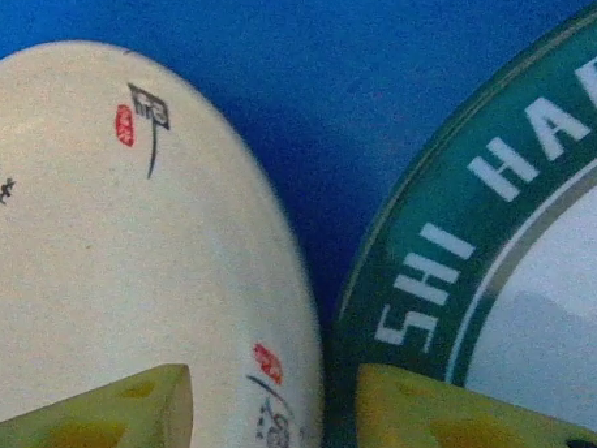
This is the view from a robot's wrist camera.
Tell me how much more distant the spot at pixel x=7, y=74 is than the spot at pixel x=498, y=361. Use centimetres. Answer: 3.0
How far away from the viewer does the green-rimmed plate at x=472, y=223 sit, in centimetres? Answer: 9.5
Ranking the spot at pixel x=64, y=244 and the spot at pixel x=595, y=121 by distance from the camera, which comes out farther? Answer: spot at pixel x=64, y=244
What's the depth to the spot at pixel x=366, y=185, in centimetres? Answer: 12.1
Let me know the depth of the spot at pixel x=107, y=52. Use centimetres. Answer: 11.3
